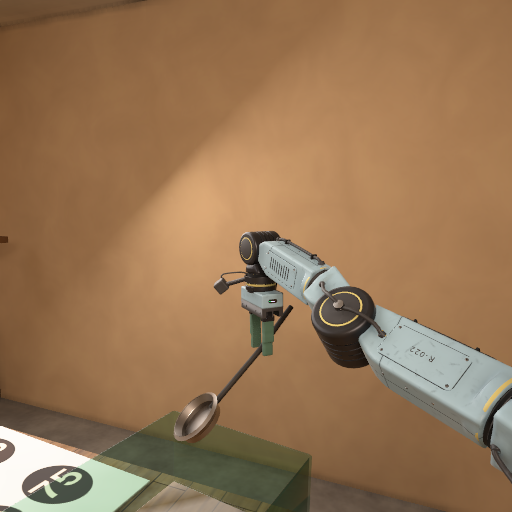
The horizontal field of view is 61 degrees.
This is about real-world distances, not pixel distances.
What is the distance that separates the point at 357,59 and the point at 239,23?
668 millimetres

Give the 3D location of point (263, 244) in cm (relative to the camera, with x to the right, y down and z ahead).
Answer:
(1.4, -2.2, 83.3)

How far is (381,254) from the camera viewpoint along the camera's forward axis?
6.899 feet

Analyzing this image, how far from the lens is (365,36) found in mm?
2043

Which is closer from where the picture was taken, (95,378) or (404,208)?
(404,208)

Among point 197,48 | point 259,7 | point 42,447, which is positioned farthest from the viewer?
point 197,48

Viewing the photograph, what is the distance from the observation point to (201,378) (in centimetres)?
254.2

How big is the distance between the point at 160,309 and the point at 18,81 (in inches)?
71.06

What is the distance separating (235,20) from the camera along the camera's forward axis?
2272 millimetres

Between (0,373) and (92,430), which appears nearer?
(92,430)

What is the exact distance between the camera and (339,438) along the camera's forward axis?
2.26m

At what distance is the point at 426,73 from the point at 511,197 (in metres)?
0.67

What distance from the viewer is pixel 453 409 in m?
0.48

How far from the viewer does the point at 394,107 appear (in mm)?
2023

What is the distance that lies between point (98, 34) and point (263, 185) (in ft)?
4.62

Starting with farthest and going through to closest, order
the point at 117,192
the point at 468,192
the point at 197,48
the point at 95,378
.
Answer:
1. the point at 95,378
2. the point at 117,192
3. the point at 197,48
4. the point at 468,192

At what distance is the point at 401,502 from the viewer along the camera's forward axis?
215.3 cm

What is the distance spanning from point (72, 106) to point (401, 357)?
2.77m

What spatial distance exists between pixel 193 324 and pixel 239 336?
297 mm

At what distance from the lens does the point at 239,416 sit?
2.47 m

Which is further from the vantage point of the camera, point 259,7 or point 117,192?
point 117,192

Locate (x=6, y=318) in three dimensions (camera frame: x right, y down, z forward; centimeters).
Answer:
(-179.3, 44.9, 310.0)

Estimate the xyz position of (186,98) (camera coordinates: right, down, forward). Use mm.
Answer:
(-389, -883, 2418)
